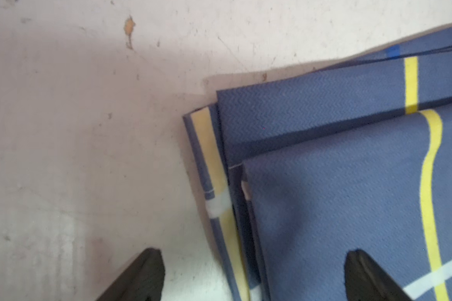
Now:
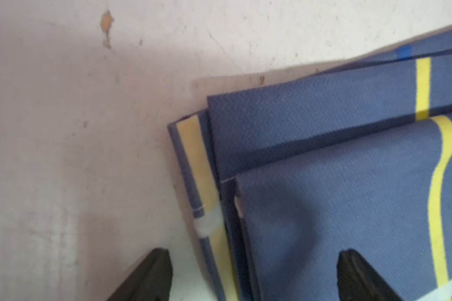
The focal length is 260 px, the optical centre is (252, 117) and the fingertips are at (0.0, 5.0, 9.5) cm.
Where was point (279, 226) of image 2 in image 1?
[282, 207]
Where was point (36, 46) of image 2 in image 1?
[69, 47]
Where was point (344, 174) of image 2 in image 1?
[339, 161]
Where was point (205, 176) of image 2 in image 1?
[215, 162]
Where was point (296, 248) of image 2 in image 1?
[297, 228]
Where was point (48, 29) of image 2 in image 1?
[80, 33]
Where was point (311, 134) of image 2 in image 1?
[309, 125]
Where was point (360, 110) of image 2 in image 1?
[353, 104]
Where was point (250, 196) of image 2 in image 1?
[255, 178]
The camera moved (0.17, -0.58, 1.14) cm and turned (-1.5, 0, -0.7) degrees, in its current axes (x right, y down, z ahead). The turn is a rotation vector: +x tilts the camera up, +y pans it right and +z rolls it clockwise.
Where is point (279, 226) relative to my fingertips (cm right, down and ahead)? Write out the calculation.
Match in image 1: (282, 207)
Lens distortion: small
With the camera's turn undone = (282, 207) rotated by (1.5, 0, 0.7) degrees = (281, 200)
Parallax in y = 200 - 226 = -26 px
Pixels from centre = 200 - 117 = 83 px
Depth = (focal length × move down - pixels from centre × move ahead) / parallax = (260 × (-0.58) - 83 × 1.14) / (-26) = (-150.8 - 94.62) / (-26) = -245.42 / (-26) = 9.4 cm
Right of the camera ≈ 1.0 cm
Down from the camera ≈ 3.7 cm
From the fingertips = (right, down, depth) - fingertips = (1.0, 3.7, 9.4) - (0.0, 5.0, 9.5) = (1.0, -1.3, -0.1) cm
Between the fingers? maybe
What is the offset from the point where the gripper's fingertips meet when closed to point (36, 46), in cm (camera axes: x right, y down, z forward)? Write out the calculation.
Match in image 1: (69, 47)
Lens distortion: small
With the camera's turn undone = (69, 47) rotated by (1.5, 0, 0.7) degrees = (69, 37)
Parallax in x = 69 - 36 = 33 px
Pixels from centre = 69 - 252 = -183 px
Depth = (focal length × move right - pixels from centre × move ahead) / parallax = (260 × 0.17 - (-183) × 1.14) / 33 = (44.2 - (-208.62)) / 33 = 252.82 / 33 = 7.7 cm
Right of the camera = (x - centre x) × depth / focal length = (36 - 252) × 7.7 / 260 = -6.4 cm
Down from the camera = (y - centre y) × depth / focal length = (46 - 117) × 7.7 / 260 = -2.1 cm
From the fingertips = (right, down, depth) - fingertips = (-6.4, -2.1, 7.7) - (0.0, 5.0, 9.5) = (-6.4, -7.1, -1.8) cm
Between the fingers? no
